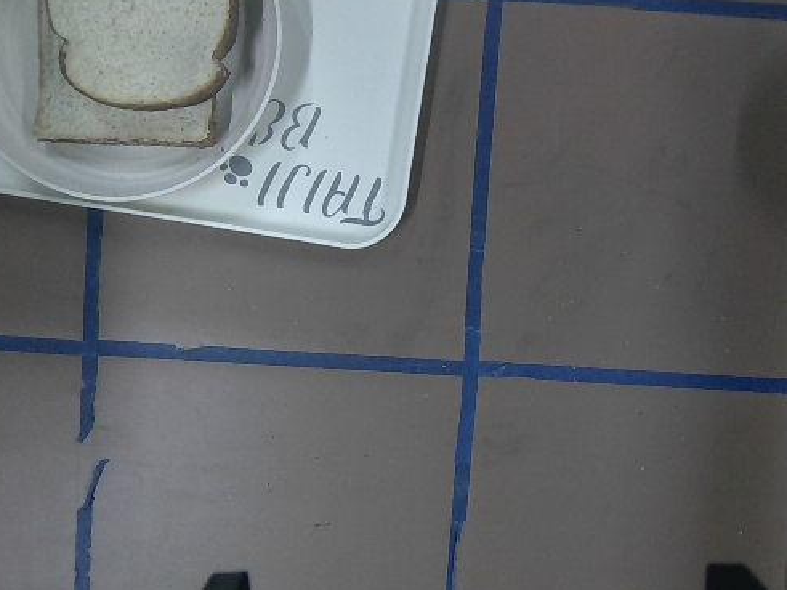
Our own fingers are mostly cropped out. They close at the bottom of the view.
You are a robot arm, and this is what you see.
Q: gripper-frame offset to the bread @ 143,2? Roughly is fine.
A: 0.17m to the left / 0.20m up / 0.28m forward.
